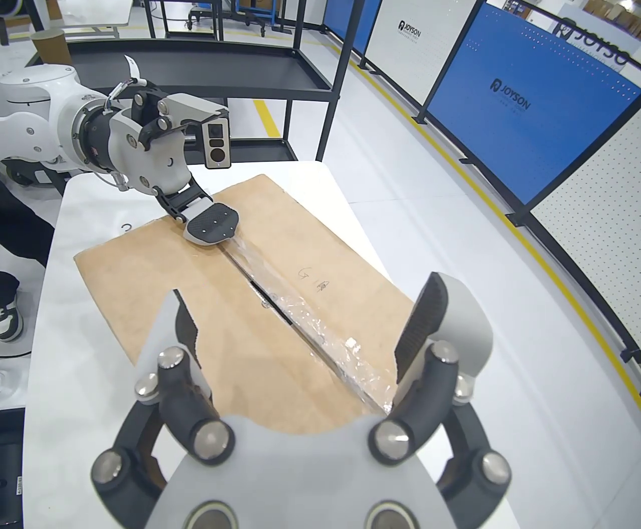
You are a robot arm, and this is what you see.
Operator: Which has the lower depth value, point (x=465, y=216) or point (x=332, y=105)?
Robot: point (x=332, y=105)
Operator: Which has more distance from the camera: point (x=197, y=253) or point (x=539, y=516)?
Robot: point (x=539, y=516)
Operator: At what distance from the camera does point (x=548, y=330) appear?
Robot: 120.1 centimetres
